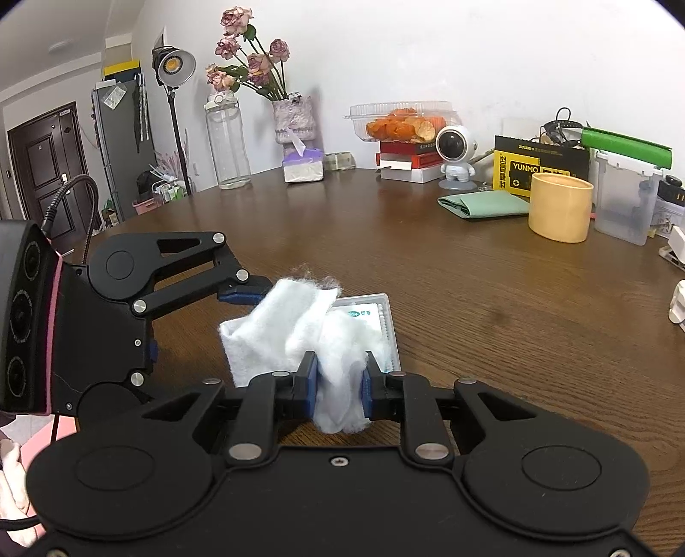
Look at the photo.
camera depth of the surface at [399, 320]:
25.6 cm
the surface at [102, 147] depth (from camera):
222.8 cm
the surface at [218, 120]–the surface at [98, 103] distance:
266.5 cm
